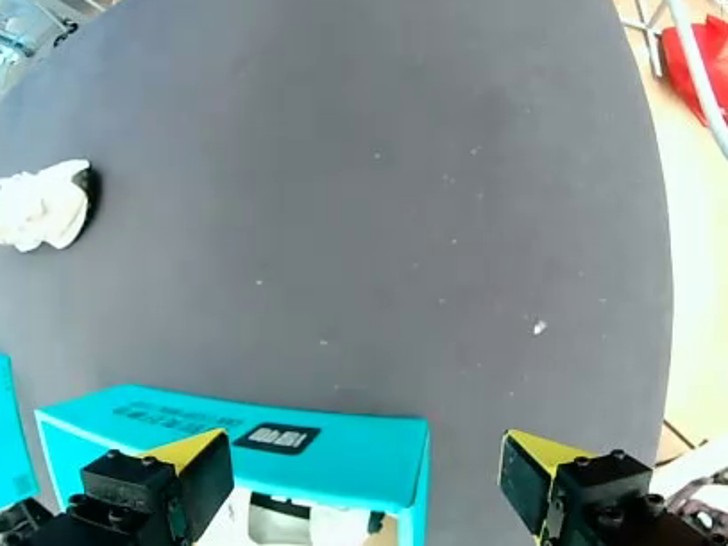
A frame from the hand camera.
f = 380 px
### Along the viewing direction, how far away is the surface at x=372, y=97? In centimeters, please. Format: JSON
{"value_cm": 33}

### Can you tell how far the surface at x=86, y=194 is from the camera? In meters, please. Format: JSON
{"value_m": 0.37}

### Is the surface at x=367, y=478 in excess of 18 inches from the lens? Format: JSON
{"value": false}

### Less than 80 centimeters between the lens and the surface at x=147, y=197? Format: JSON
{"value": true}

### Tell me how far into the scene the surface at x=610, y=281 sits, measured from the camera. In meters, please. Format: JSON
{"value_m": 0.28}

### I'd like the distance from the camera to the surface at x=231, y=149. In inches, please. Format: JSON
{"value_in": 14}

